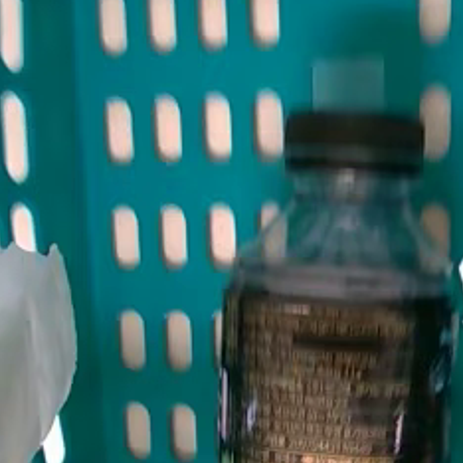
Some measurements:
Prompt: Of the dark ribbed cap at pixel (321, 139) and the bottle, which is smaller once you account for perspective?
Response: The dark ribbed cap

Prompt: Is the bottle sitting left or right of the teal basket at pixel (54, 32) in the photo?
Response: Right

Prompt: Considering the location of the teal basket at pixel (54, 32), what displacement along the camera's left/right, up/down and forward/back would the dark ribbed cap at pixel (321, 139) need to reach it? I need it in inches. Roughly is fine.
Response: Left 4 inches; up 2 inches; forward 2 inches

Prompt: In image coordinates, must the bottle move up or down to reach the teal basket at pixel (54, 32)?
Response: Up

